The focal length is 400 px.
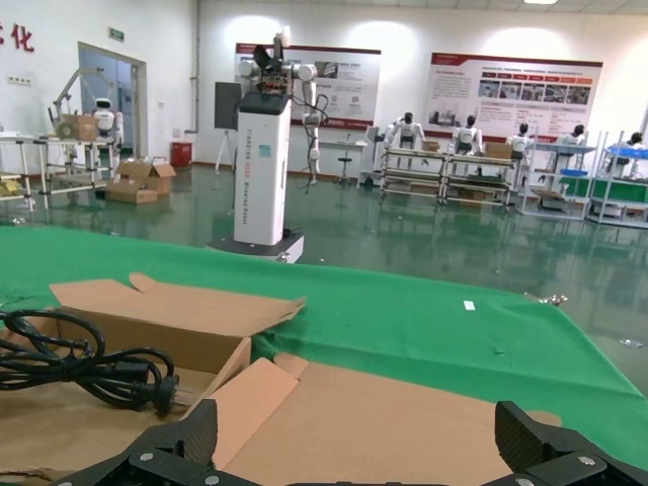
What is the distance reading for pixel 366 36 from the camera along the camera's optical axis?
6.106 m

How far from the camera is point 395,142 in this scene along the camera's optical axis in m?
5.866

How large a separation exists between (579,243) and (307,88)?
3473mm

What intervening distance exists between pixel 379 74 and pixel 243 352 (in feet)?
21.258

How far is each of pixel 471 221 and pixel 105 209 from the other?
4.277 metres

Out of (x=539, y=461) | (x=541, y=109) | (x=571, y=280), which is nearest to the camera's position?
(x=539, y=461)

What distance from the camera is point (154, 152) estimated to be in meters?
6.431

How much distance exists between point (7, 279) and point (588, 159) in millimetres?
6545

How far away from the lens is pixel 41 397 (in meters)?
0.399

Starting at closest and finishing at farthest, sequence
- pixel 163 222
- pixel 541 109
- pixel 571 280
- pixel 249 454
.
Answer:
pixel 249 454
pixel 571 280
pixel 163 222
pixel 541 109

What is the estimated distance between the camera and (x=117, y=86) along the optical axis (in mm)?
5806

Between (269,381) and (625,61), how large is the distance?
23.805 ft

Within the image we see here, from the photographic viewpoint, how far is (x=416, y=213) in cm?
509.6

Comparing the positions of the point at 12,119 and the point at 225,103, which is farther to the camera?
the point at 225,103

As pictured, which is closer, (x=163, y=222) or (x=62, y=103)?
(x=163, y=222)

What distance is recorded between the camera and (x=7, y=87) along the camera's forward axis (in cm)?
440.2

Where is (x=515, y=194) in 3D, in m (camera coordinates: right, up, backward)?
(2.708, 0.720, -5.637)

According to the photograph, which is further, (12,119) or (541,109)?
(541,109)

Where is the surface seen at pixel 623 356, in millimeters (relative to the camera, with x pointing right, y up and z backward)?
(1628, -612, -2149)

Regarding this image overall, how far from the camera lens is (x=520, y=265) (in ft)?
11.442

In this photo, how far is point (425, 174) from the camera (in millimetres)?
5801

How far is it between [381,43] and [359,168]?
1.940 m

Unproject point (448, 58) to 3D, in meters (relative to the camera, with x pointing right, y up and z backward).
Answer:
(1.850, 2.842, -5.982)
